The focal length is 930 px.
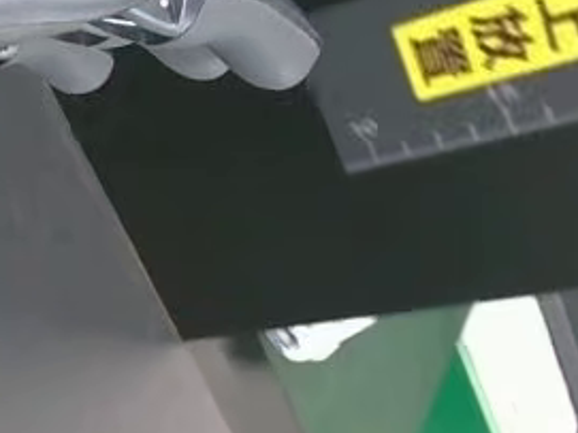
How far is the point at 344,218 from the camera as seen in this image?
29.5 centimetres

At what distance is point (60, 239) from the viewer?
305mm

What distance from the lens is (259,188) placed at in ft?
0.989

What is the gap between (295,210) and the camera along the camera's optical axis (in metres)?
0.301

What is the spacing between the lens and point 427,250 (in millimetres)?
289

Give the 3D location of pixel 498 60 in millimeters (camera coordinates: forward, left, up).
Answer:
(255, -51, 38)

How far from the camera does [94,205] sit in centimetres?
32.3

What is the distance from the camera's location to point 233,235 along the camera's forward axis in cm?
31.5

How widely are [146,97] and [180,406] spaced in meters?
0.121

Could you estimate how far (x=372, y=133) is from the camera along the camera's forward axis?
0.278 meters

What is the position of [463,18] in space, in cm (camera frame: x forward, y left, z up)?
(25.3, -4.2, 4.9)

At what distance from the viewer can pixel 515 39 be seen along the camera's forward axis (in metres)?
0.252

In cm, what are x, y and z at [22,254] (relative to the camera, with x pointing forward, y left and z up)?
(28.8, 8.5, -1.2)

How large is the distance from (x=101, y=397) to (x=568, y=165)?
0.161 metres

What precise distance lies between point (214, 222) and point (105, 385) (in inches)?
2.66

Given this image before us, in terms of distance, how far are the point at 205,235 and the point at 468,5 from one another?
0.379ft
